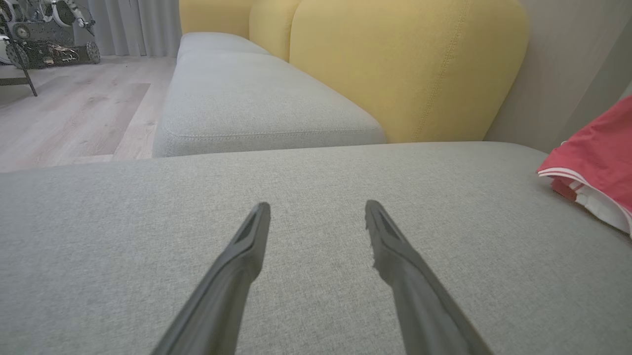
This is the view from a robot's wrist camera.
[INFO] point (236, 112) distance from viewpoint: 53.5 cm.
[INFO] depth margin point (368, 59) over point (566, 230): 48.8 cm.
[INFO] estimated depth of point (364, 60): 77.2 cm.
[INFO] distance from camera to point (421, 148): 44.7 cm.
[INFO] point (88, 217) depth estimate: 21.3 cm.
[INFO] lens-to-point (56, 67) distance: 206.2 cm.
